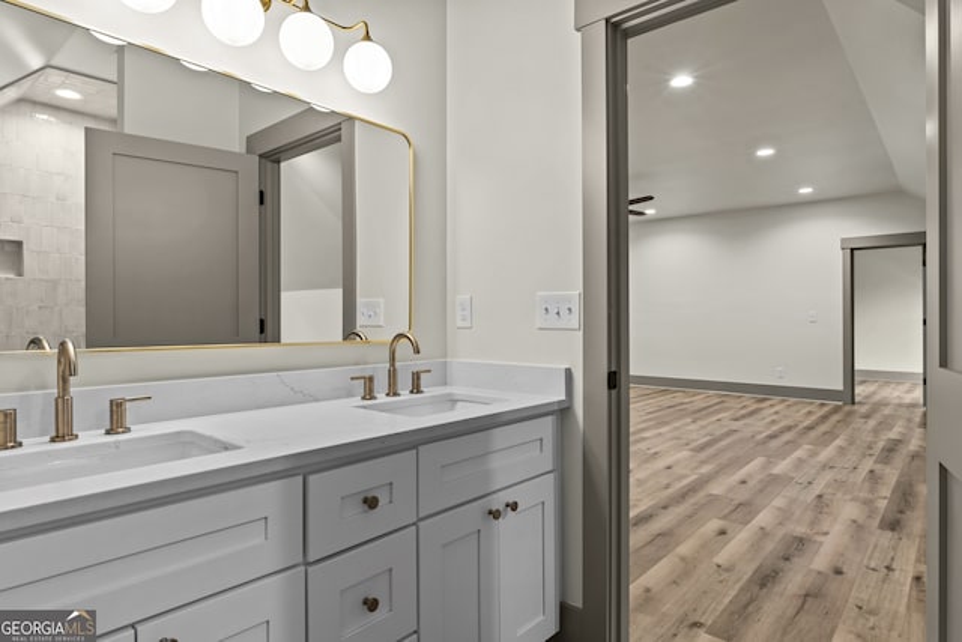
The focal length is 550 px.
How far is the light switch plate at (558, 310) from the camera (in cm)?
181.5
